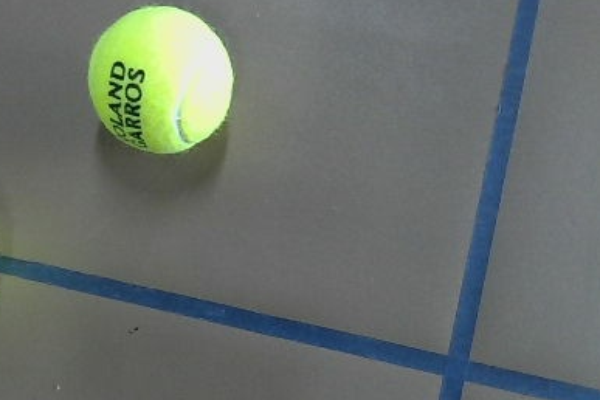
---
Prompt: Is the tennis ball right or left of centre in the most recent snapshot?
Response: left

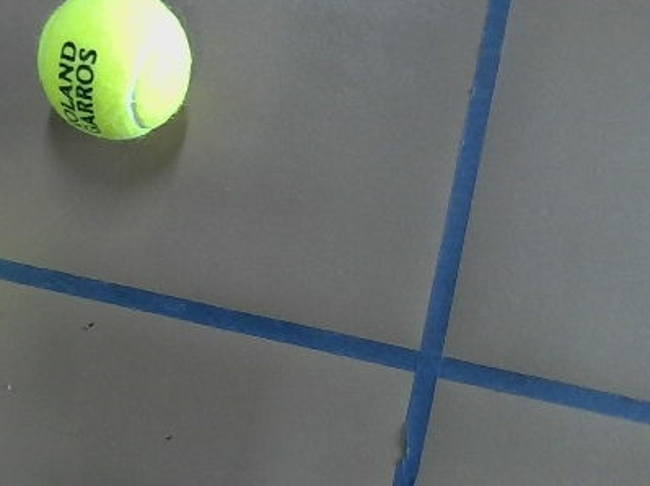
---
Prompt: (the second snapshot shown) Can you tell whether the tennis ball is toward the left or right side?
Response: left

